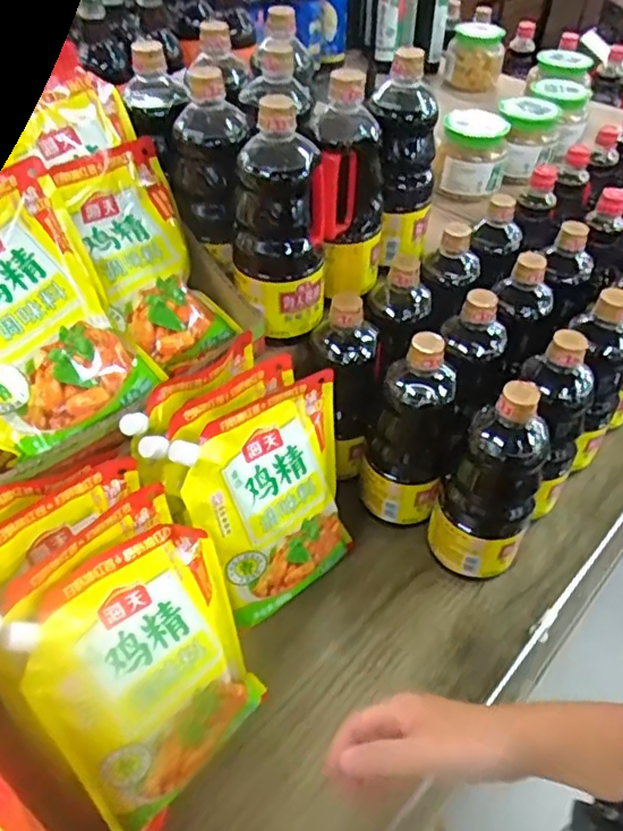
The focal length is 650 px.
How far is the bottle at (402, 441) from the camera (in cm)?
72.3
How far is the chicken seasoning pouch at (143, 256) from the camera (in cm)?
67.4
